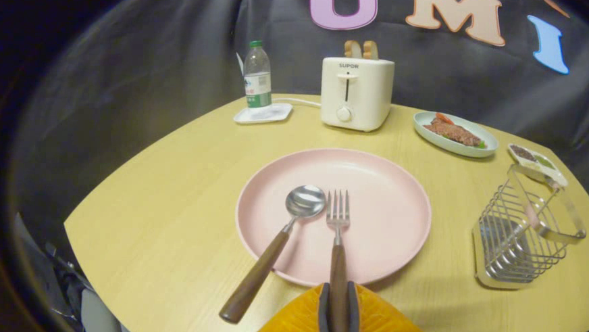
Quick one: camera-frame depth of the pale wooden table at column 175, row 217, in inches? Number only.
10.2

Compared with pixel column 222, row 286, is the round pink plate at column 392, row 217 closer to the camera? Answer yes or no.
no

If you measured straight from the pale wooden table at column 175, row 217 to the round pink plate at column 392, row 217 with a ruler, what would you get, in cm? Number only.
27.1

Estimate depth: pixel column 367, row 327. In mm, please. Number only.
69

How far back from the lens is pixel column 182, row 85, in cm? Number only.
74.2

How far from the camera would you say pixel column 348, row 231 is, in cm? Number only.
20.7

